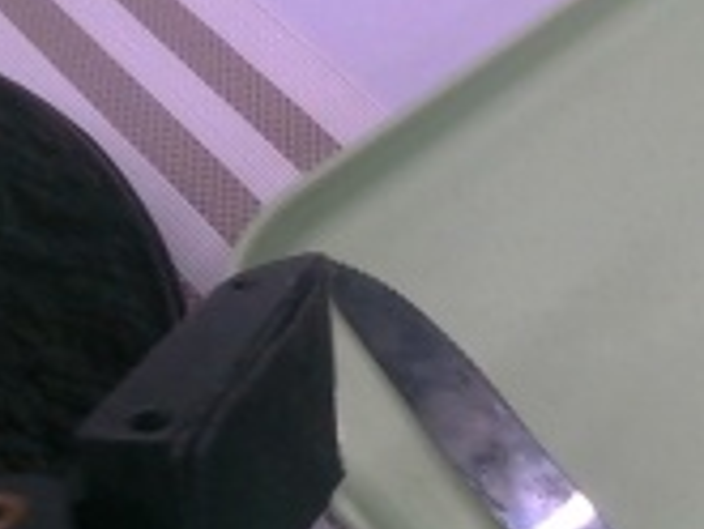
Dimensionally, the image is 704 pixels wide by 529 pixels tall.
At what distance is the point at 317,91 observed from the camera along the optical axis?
0.740ft

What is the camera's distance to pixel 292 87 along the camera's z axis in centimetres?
22.7

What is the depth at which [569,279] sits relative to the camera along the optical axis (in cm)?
18.7

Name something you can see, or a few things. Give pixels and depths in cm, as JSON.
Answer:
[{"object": "knife", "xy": [544, 505], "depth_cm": 16.2}]

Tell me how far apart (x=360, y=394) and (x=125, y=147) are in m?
0.084

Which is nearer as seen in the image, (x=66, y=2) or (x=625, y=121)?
(x=625, y=121)

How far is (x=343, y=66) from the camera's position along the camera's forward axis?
0.752 ft

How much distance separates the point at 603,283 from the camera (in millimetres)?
186

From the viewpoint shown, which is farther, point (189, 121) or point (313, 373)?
point (189, 121)

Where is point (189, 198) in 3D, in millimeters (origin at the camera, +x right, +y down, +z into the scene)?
(-34, -14, 212)

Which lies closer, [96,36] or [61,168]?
[61,168]

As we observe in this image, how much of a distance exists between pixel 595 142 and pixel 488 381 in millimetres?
64

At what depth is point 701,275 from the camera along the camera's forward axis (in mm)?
183

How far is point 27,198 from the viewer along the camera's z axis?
19.2cm

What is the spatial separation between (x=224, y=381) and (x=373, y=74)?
158mm

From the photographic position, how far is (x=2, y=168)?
0.645 ft

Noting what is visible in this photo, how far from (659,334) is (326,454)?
101mm

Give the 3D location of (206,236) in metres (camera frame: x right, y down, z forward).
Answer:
(-0.029, -0.006, 0.206)
